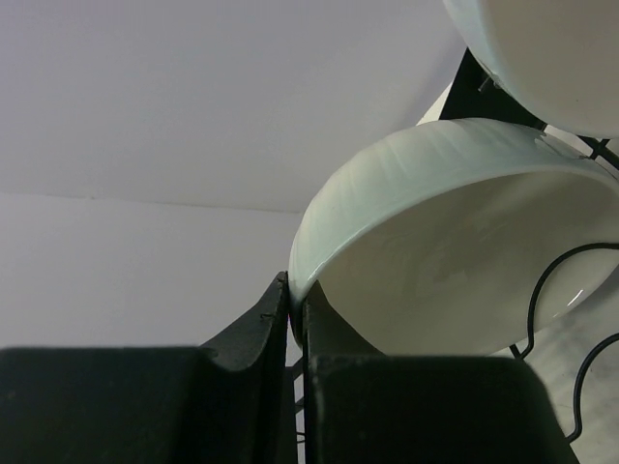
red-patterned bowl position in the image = not found
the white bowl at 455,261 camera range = 170 millimetres
